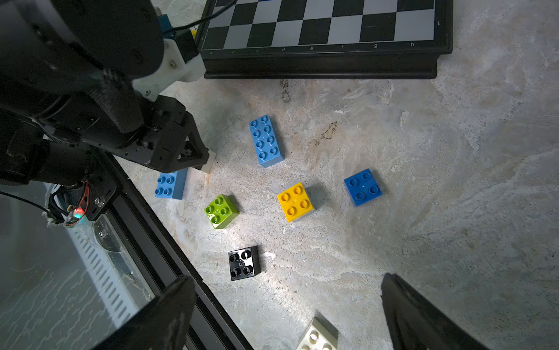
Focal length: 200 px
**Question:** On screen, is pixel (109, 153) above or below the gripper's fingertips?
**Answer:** Pixel (109, 153) appears above the gripper's fingertips in the picture.

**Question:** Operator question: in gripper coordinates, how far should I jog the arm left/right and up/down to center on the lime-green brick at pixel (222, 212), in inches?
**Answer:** It's 3.3 in to the left and 2.7 in down in the gripper's frame.

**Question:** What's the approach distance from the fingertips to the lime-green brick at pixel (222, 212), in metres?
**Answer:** That'd be 0.143 m.

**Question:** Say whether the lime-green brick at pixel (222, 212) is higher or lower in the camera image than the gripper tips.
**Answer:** The lime-green brick at pixel (222, 212) is higher in the camera image.

